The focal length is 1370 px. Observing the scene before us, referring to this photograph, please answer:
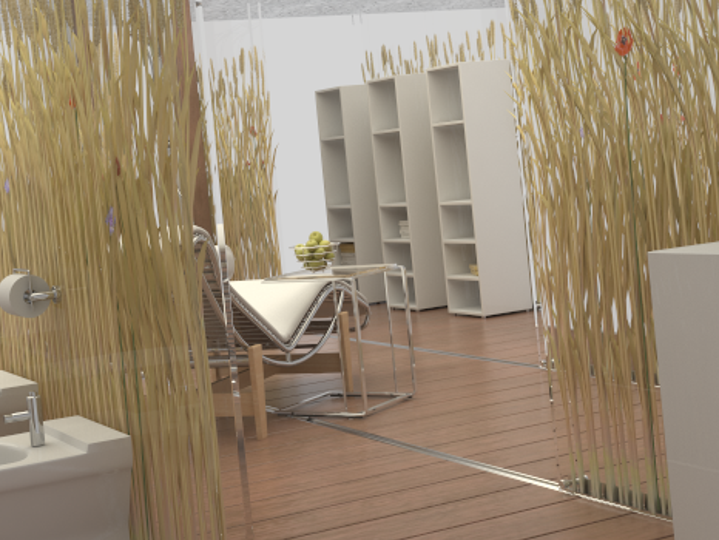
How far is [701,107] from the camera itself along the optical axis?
3246 millimetres

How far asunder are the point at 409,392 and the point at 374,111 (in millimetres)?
3404

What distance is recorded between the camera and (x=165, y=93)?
9.19ft

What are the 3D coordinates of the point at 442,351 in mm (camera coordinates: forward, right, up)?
(6836, 401, -395)

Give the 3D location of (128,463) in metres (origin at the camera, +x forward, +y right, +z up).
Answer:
(3.22, -0.54, -0.45)

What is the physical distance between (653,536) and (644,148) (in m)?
0.94

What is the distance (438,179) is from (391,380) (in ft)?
7.75

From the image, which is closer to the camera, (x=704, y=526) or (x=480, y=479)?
(x=704, y=526)

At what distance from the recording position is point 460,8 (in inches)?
329

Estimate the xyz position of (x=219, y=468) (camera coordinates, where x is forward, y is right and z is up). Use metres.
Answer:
(2.94, -0.30, -0.42)

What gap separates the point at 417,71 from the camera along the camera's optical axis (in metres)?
8.88

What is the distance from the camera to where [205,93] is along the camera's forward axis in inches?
111

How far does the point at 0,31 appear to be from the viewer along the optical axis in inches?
151

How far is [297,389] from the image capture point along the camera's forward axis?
6.05m

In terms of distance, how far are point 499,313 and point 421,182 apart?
1.00 meters

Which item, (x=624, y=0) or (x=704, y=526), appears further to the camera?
(x=624, y=0)

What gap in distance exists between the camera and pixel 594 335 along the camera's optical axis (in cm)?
369

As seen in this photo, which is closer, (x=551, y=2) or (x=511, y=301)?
(x=551, y=2)

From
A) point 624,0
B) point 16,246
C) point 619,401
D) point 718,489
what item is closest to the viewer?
point 718,489

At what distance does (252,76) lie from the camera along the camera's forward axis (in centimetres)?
814

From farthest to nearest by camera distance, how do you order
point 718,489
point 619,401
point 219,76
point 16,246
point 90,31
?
point 219,76 > point 16,246 > point 619,401 > point 90,31 > point 718,489

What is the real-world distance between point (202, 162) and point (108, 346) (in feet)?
2.20

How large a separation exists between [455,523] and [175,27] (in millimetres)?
1588
